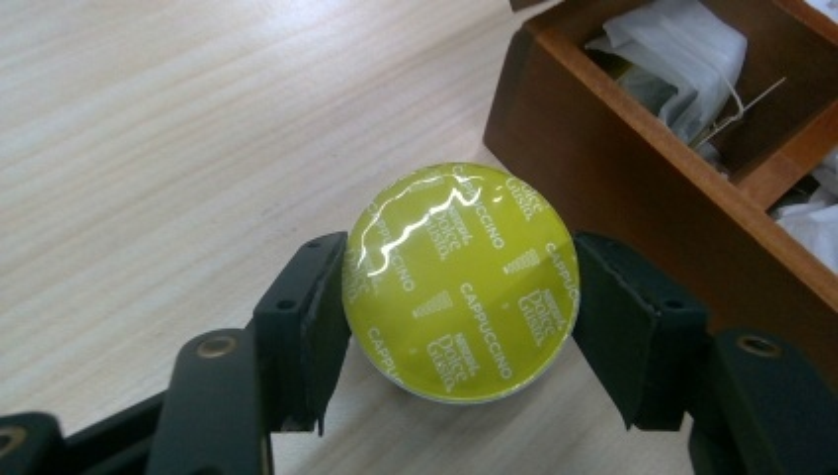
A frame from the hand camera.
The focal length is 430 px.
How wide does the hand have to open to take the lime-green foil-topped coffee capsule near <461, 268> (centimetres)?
Best guess: 4.7 centimetres.

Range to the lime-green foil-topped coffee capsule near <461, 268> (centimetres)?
Roughly 8.3 centimetres.

